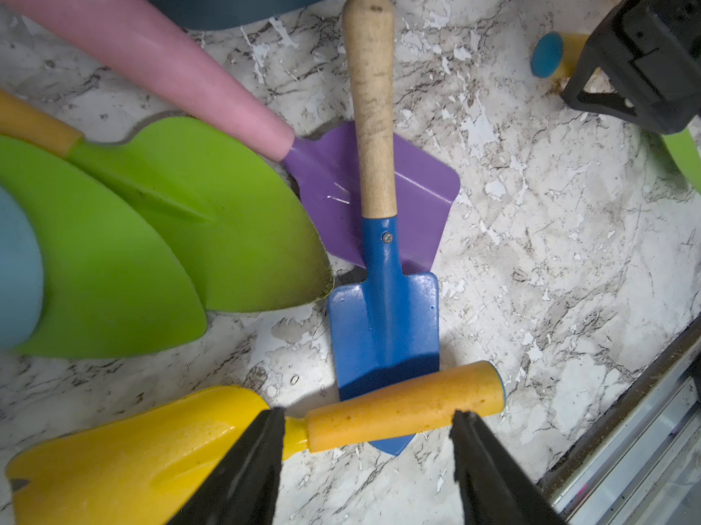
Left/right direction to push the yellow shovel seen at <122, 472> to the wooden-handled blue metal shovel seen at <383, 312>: right.
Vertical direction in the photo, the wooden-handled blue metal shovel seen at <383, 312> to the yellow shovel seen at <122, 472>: down.
